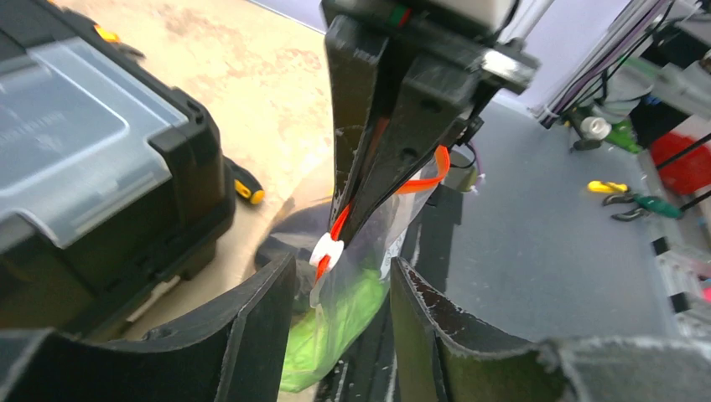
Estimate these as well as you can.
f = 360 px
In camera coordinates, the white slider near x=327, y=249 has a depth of 18.6 cm.
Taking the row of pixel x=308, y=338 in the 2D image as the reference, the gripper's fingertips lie above it.
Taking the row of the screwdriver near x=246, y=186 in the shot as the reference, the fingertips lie below it.
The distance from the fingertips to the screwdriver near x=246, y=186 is 32.1 cm.
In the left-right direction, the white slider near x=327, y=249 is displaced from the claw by 1.0 cm left.
